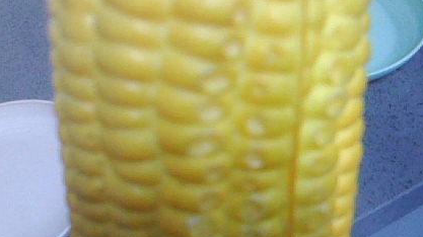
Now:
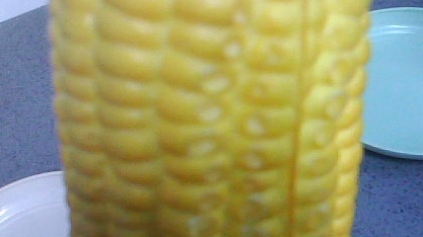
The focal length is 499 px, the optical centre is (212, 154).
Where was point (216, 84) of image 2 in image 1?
moved
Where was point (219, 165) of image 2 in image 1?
moved
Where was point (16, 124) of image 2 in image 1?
out of view
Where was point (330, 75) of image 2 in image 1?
moved
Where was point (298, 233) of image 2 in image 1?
moved
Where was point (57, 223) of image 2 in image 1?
[18, 143]
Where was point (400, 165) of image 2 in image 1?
hidden
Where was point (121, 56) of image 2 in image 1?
moved
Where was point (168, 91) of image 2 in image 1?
moved
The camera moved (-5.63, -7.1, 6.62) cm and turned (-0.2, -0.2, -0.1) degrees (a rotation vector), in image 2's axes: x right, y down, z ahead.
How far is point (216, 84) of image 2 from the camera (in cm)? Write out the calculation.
Match in image 1: it moved, so can't triangulate
Depth ≈ 6.6 cm
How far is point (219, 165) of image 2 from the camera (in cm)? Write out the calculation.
Match in image 1: it moved, so can't triangulate
Depth ≈ 7.0 cm
